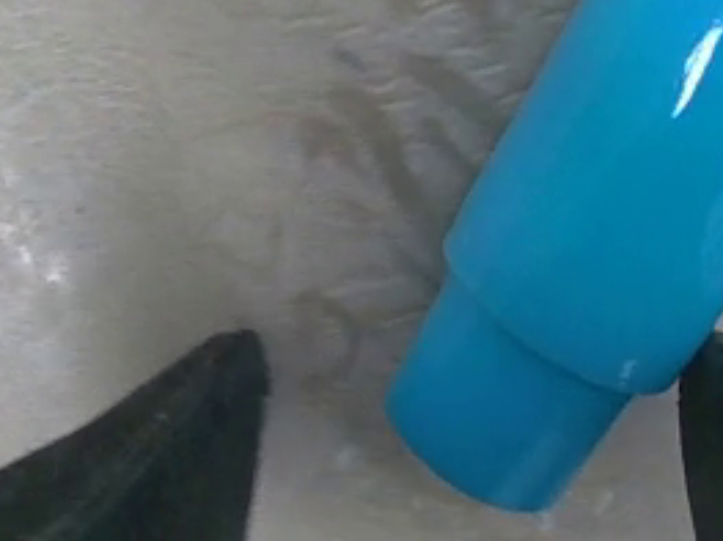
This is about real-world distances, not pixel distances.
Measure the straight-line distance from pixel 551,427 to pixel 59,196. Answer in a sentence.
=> The actual distance between pixel 551,427 and pixel 59,196 is close to 6.4cm.
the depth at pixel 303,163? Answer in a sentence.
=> Pixel 303,163 has a depth from the camera of 14.5cm.
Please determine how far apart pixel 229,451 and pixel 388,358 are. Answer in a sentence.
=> In the real scene, pixel 229,451 and pixel 388,358 are separated by 3.2cm, point to point.
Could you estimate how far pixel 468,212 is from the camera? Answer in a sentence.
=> In camera coordinates, pixel 468,212 has a depth of 13.4cm.
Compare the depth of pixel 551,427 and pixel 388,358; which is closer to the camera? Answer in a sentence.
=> Depth-wise, of pixel 551,427 and pixel 388,358, the nearer is pixel 551,427.
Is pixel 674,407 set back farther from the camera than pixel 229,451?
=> yep
